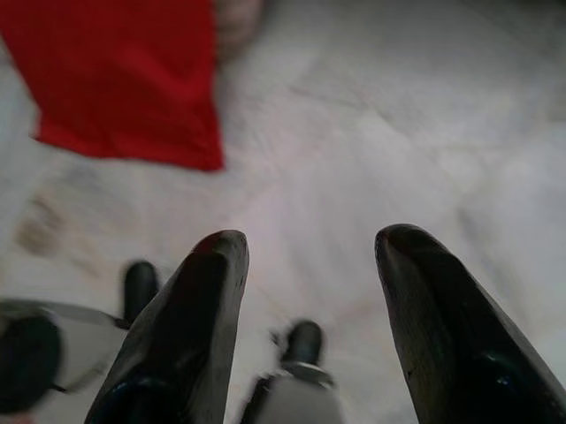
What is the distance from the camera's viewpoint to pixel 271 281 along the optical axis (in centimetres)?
63.5

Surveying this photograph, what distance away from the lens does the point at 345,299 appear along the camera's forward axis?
621mm

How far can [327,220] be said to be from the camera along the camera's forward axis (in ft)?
2.098

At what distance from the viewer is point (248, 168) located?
66.4 centimetres

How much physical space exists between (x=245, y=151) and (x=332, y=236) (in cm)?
22.4

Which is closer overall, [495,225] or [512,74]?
[495,225]

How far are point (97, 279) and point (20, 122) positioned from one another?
39.5 centimetres

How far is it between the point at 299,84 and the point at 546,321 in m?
0.604

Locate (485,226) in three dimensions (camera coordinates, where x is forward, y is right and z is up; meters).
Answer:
(0.618, 0.355, -0.034)

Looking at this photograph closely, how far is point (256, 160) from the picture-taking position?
0.665m

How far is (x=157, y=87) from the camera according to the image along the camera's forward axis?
20.88 inches

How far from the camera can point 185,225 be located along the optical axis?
661 mm

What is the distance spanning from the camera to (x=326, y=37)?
74.6cm

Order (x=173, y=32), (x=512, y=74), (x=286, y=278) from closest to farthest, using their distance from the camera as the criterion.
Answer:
(x=173, y=32)
(x=286, y=278)
(x=512, y=74)

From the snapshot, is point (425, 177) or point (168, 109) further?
point (425, 177)

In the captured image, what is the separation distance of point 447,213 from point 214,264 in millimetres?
630

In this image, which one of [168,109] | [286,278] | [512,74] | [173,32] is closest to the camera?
[173,32]

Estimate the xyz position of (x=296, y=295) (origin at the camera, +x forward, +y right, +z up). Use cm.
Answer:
(62.9, 2.6, -15.6)

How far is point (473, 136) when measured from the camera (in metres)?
0.656

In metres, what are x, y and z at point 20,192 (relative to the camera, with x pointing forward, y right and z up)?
(0.733, -0.537, 0.030)

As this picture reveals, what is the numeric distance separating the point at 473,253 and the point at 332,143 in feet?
1.023

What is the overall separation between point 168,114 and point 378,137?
368mm

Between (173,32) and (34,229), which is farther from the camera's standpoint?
(34,229)
